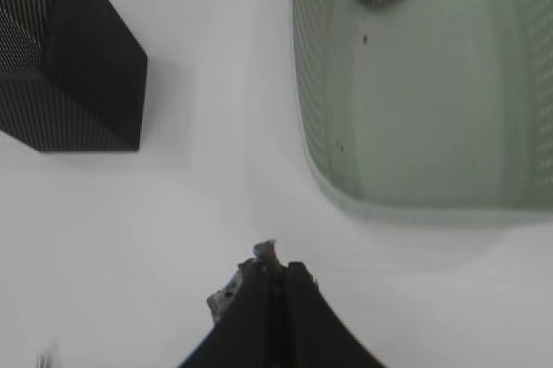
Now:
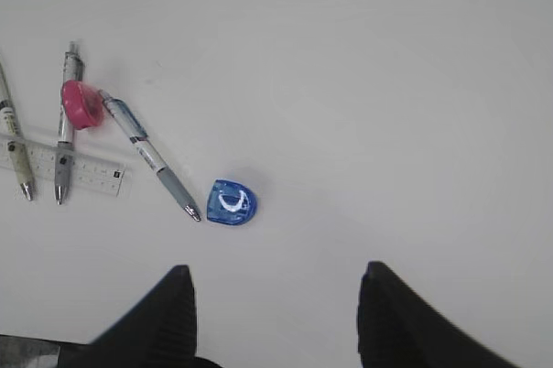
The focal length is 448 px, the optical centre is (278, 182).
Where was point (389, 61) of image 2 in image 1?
out of view
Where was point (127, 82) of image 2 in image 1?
out of view
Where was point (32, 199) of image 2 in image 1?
out of view
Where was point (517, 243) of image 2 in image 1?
out of view
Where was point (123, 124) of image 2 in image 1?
out of view
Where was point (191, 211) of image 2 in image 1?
out of view
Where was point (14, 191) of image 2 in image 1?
out of view
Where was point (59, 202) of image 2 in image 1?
out of view
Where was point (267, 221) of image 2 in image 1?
out of view
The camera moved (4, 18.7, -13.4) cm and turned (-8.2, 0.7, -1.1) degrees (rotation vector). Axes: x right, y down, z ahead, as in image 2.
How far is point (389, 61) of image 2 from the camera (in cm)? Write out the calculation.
In image 1: out of view, so can't triangulate
Estimated depth ≈ 39.1 cm
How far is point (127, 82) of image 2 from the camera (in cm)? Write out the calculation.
In image 1: out of view, so can't triangulate
Estimated depth ≈ 41.0 cm
